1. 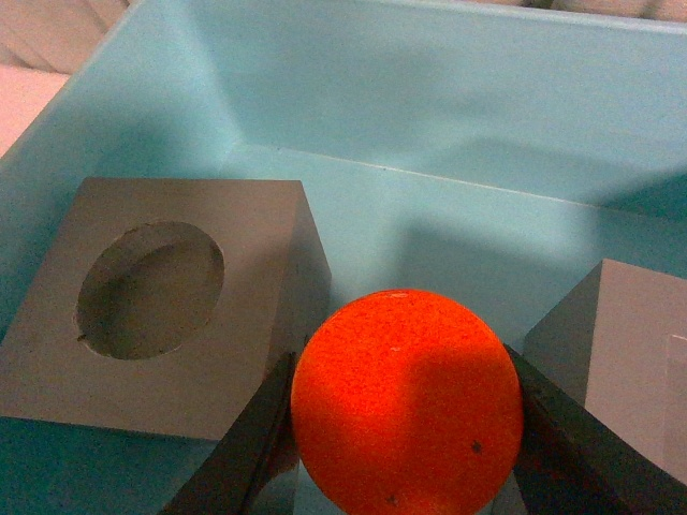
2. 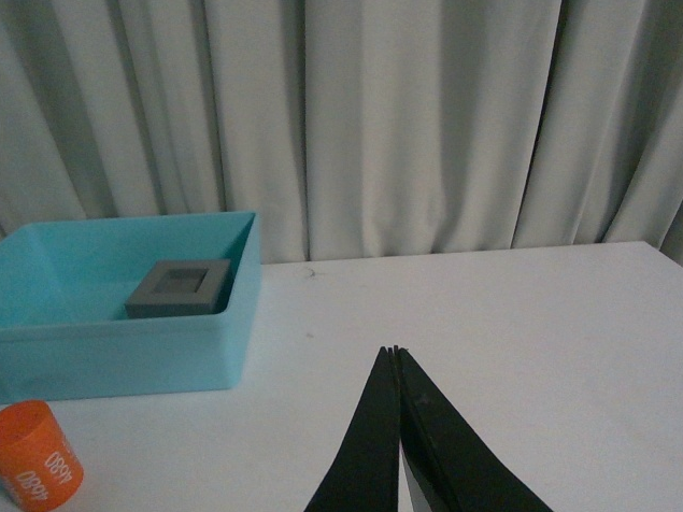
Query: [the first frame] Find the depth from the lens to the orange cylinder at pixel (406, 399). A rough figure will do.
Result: About 81 mm
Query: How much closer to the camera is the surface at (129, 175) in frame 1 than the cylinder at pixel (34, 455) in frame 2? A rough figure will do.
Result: 110 mm
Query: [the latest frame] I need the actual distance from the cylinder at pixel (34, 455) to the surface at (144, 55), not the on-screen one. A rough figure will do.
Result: About 420 mm
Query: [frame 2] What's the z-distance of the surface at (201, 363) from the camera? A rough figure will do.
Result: About 420 mm
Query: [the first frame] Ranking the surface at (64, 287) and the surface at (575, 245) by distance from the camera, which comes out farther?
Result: The surface at (575, 245)
